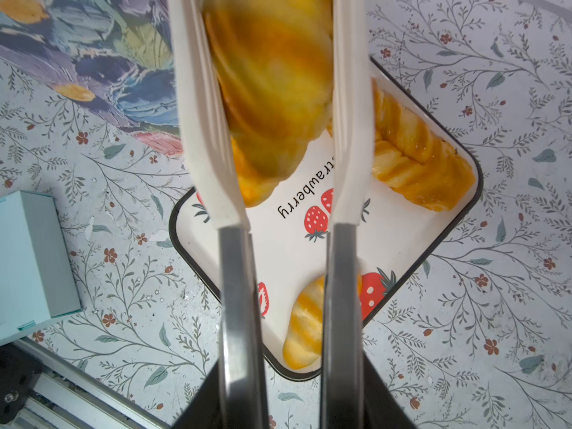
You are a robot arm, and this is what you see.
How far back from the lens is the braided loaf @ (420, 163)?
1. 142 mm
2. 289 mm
2.
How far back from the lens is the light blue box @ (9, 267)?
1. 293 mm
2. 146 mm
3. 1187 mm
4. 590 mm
1.
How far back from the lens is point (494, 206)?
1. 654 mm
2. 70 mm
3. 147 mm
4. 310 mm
4.
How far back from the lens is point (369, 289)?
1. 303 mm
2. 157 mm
1.
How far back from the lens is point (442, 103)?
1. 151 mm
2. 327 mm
2.
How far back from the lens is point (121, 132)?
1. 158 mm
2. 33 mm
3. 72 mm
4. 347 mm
4.
